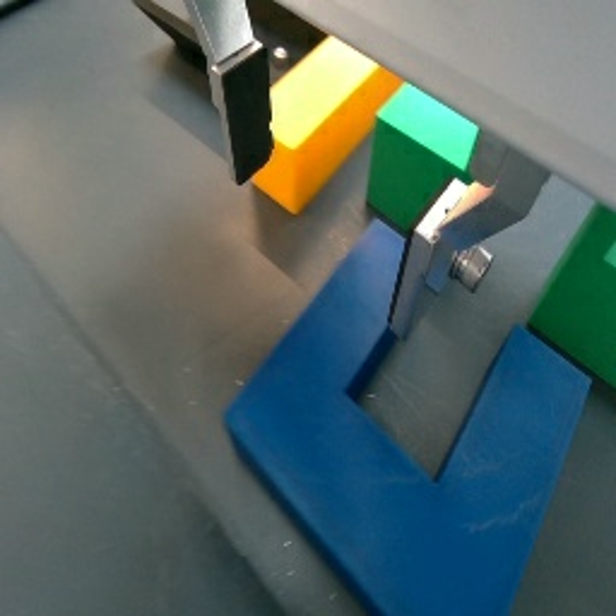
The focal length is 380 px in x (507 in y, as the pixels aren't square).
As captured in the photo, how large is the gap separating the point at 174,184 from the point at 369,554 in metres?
0.197

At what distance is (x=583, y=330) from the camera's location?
0.168 meters

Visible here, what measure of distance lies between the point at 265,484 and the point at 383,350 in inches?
2.64

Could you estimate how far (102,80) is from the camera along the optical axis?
29.2 cm

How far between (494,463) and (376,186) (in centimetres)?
12.9

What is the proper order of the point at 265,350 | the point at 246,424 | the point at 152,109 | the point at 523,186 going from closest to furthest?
the point at 523,186, the point at 246,424, the point at 265,350, the point at 152,109

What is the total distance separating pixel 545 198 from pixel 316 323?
0.168 m

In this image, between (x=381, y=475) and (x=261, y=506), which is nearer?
(x=381, y=475)

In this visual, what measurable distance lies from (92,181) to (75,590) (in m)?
0.196

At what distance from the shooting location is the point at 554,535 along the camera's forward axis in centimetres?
14.6

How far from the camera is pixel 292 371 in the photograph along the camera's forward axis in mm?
146

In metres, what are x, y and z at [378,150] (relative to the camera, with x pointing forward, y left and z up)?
(0.201, -0.042, 0.063)

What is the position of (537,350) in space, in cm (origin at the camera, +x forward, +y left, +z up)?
(14.7, -9.4, -1.3)

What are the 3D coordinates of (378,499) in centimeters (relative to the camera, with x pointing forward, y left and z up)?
(12.4, -2.6, -4.8)

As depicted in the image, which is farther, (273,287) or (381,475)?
(273,287)

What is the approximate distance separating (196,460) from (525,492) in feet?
0.413

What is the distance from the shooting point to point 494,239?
8.36 inches

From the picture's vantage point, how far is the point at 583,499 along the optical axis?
5.96 inches

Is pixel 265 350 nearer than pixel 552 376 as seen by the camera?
No

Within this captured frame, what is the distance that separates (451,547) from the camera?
117 millimetres

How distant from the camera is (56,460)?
129 millimetres

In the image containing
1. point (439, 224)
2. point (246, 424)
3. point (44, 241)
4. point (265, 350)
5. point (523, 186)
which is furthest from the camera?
point (44, 241)

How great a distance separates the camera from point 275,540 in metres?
0.147
